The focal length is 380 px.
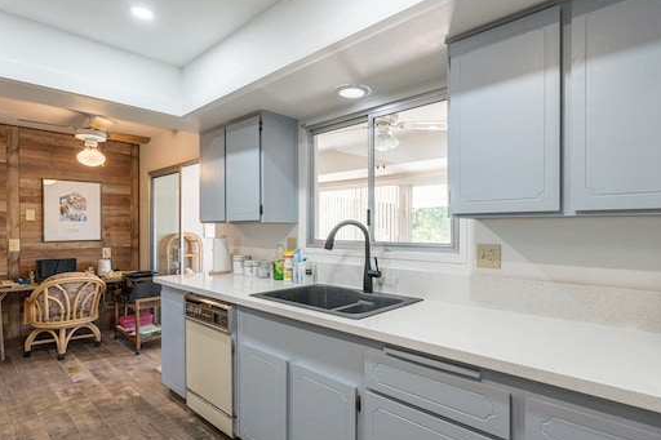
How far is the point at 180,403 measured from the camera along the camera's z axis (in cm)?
282

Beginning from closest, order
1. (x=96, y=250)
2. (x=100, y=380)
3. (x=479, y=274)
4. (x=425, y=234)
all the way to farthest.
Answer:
(x=479, y=274), (x=425, y=234), (x=100, y=380), (x=96, y=250)

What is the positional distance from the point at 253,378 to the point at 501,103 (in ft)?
5.89

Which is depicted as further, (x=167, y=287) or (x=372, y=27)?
(x=167, y=287)

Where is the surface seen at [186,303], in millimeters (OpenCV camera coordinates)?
(-962, 565, 2580)

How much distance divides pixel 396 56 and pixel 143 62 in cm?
187

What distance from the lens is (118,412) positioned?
106 inches

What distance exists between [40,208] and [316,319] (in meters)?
4.45

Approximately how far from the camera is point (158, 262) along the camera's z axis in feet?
16.3

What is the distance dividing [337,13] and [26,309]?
423 cm

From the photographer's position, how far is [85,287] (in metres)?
3.97

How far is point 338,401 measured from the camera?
1591mm

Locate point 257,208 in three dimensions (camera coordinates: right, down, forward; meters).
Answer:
(-0.51, -0.08, 2.69)

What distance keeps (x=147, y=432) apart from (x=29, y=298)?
2392 mm

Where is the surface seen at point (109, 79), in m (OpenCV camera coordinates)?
(-1.42, -0.91, 2.52)

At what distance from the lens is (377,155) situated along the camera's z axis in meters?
2.47

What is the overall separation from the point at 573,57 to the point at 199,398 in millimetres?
2718

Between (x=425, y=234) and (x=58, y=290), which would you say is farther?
(x=58, y=290)

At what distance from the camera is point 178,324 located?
2.71 metres

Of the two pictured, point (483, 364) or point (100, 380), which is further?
point (100, 380)

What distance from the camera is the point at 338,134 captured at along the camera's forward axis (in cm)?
279

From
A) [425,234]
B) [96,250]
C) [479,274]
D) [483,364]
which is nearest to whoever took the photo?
[483,364]

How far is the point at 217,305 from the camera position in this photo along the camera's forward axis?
2.28m
